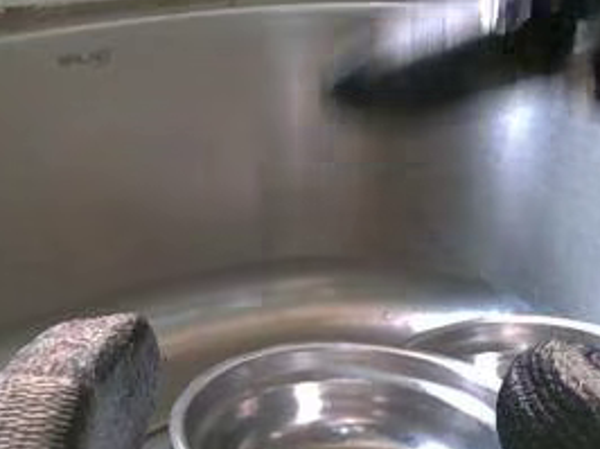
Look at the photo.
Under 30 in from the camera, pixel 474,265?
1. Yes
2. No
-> 1
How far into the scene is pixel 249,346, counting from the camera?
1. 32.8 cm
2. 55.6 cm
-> 2
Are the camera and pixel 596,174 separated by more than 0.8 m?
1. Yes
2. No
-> 2
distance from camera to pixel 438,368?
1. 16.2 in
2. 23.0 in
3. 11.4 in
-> 1
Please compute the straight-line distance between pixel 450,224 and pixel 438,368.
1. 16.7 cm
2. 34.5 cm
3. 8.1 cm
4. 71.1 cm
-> 1
